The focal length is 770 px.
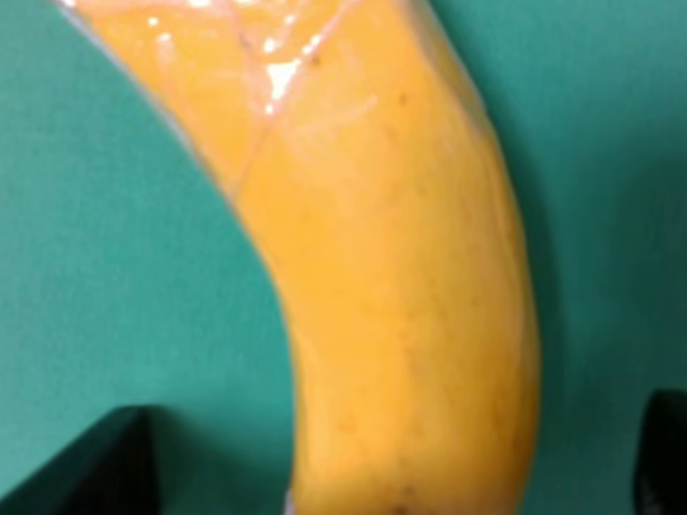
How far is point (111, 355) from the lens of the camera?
0.114 metres

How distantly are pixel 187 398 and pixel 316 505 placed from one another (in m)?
0.029

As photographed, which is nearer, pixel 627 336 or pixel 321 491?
pixel 321 491

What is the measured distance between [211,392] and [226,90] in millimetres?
52

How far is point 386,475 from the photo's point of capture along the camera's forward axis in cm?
9.4

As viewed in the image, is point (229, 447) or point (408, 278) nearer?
point (408, 278)

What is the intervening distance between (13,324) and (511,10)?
0.082m

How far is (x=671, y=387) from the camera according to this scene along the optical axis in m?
0.122

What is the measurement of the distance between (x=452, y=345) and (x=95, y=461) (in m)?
0.050

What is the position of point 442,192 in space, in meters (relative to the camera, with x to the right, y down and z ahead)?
(0.011, -0.007, 0.086)

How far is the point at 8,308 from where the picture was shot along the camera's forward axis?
0.111 metres

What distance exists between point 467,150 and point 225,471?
6.5 cm

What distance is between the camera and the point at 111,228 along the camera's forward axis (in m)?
0.109

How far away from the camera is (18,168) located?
0.106m

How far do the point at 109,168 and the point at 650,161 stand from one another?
0.251ft

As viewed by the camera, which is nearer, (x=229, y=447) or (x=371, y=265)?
(x=371, y=265)

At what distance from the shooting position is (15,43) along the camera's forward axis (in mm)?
102

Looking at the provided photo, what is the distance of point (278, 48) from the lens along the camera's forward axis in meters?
0.081

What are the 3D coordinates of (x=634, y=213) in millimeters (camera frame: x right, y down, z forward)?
(43, -6, 113)

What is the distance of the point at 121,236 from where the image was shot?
109 millimetres

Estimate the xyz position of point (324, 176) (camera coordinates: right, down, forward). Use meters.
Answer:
(-0.002, -0.009, 0.084)
